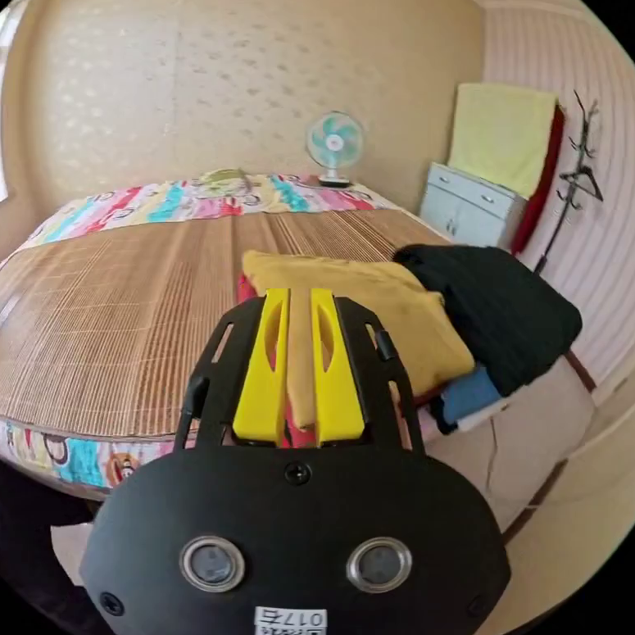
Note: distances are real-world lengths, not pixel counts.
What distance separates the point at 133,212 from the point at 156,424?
1.033m

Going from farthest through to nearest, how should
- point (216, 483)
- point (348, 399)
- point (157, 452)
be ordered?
point (157, 452)
point (348, 399)
point (216, 483)

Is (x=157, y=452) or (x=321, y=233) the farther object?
(x=321, y=233)

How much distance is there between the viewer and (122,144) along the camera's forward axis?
0.854m

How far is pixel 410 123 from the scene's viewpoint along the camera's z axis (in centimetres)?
135.8

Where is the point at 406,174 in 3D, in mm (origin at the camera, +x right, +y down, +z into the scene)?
(787, -1183, 1648)

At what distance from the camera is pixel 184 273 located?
0.502 meters

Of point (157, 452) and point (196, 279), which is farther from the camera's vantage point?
point (196, 279)

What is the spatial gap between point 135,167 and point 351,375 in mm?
1793

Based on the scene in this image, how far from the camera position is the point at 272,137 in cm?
119.6

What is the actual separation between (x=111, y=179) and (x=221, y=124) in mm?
845

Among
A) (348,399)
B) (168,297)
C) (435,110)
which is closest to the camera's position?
(348,399)

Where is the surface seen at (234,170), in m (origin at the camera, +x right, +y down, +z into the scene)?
(-0.492, -0.885, 1.156)

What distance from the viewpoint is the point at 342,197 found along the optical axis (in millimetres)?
1106

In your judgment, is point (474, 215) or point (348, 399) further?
point (474, 215)

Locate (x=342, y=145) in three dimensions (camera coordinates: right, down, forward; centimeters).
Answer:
(16.8, -98.6, 110.1)

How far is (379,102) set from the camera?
3.948 feet

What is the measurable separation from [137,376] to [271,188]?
1.181 meters

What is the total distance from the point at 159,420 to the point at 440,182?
2.238 m

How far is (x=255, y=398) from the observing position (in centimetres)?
6.9

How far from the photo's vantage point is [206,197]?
968mm

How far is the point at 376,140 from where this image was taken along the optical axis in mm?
1397

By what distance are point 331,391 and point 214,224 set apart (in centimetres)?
82.6
